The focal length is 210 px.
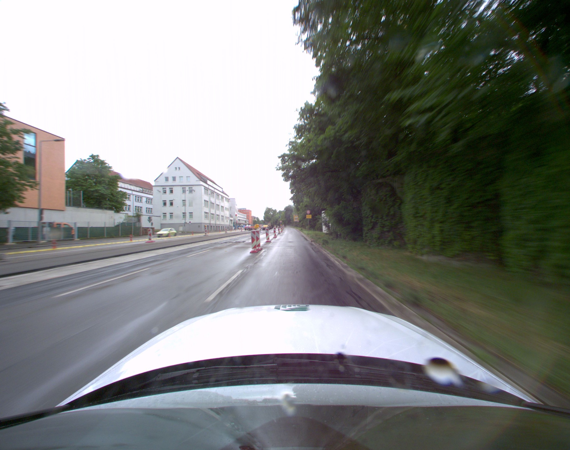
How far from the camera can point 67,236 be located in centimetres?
2566

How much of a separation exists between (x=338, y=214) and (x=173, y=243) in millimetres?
13811

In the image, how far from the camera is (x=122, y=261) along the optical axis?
9887 millimetres

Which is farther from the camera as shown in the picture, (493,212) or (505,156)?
(493,212)

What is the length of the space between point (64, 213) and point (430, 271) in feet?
142

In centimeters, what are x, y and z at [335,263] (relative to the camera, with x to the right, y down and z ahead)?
(182, 154, 844)

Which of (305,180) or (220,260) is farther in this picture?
(305,180)

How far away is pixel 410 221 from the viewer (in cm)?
905

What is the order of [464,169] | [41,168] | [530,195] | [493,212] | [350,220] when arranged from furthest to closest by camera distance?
[41,168], [350,220], [464,169], [493,212], [530,195]

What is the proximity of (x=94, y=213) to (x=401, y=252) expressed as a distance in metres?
44.5

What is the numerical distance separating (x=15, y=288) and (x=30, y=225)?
1271 inches

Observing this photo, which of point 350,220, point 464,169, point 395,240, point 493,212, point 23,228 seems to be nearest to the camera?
point 493,212

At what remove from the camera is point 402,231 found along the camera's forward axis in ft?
36.9

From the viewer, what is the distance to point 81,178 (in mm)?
44091

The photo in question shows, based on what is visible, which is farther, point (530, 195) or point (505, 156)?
point (505, 156)

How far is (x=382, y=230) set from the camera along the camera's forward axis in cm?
1202

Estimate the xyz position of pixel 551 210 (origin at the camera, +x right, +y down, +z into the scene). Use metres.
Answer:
(5.25, -0.26, 4.26)

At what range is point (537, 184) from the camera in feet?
14.4

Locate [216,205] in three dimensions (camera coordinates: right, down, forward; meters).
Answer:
(-26.37, -6.66, 77.19)

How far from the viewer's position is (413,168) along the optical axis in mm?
8733

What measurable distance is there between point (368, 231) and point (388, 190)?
2.78 metres

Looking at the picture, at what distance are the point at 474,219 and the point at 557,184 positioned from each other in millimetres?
2828

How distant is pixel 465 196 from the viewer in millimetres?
6879
